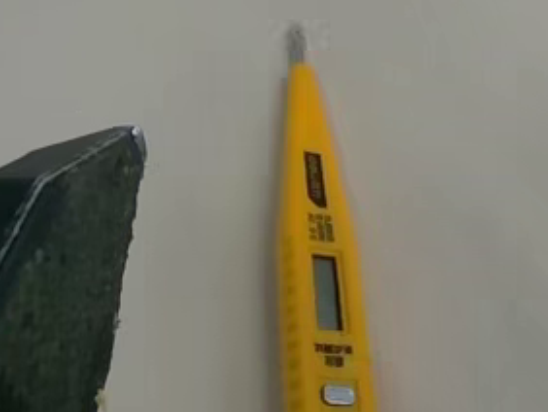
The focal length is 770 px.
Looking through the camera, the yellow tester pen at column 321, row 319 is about 166 mm away.
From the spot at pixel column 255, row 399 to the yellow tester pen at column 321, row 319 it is 21 mm.
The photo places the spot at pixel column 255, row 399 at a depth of 166 mm.
